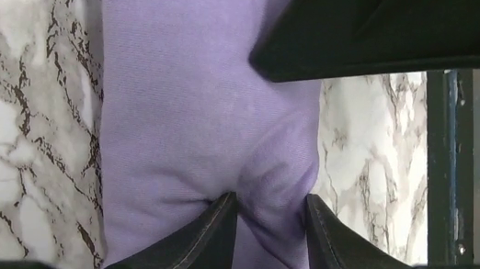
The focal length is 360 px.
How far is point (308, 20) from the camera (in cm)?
11.2
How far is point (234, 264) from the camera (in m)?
0.141
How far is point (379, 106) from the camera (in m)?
0.282
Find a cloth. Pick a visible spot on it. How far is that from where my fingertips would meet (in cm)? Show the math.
Where the fingertips would meet: pixel (270, 203), depth ≈ 14.9 cm
Cloth: pixel (196, 129), depth ≈ 12.3 cm
Ahead = object depth - fingertip depth = 12.3 - 14.9 = -2.6 cm
Right of the fingertips ≈ -2.4 cm
Down from the fingertips ≈ -2.8 cm
Total distance = sqrt(ahead^2 + right^2 + down^2) = sqrt((-2.6)^2 + (-2.4)^2 + (-2.8)^2) = 4.5 cm
